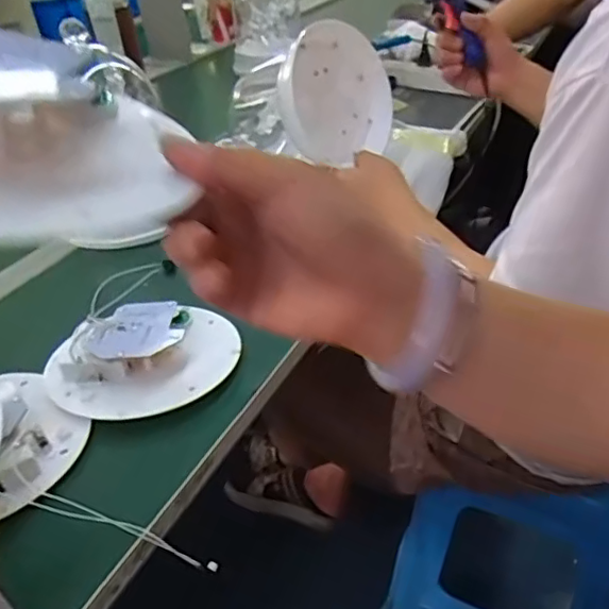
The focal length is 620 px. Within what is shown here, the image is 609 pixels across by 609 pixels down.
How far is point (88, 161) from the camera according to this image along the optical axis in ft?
0.84

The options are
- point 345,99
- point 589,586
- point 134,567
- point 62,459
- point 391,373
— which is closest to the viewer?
point 391,373

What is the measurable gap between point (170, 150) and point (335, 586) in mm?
997

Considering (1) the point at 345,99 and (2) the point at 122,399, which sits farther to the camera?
(1) the point at 345,99

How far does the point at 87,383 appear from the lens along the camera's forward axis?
0.48 m

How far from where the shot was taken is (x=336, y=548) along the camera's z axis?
1.07m

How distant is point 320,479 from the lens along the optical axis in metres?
1.21

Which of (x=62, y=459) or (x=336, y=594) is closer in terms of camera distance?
(x=62, y=459)

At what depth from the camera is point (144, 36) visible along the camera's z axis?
4.342 feet

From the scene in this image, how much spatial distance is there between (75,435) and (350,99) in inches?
18.96

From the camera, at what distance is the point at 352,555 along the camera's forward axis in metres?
1.07

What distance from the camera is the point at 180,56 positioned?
1.32 metres

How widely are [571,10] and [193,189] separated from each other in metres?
1.10

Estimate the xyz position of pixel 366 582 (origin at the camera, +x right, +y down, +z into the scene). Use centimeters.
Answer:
(11.0, 49.8, 106.9)

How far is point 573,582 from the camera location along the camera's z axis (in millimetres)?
994

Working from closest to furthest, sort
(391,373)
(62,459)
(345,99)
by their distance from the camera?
(391,373) → (62,459) → (345,99)

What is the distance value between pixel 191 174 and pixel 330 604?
1.01 meters

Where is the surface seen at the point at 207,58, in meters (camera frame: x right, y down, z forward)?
(-0.194, -0.500, 1.334)

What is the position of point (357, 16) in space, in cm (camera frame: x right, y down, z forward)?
(17.4, -91.1, 203.5)

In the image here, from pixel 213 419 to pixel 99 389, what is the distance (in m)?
0.09

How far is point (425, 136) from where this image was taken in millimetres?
856

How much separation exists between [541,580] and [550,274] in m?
0.79

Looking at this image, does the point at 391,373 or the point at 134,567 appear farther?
the point at 134,567
